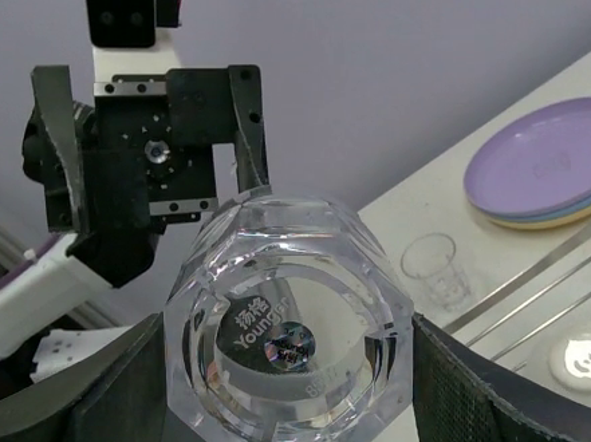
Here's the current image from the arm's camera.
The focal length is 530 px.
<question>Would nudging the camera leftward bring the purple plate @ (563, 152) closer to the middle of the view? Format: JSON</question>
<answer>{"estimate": "no"}</answer>
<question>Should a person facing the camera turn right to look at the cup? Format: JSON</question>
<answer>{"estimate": "no"}</answer>
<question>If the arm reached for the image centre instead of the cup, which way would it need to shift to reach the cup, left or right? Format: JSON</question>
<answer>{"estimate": "right"}</answer>
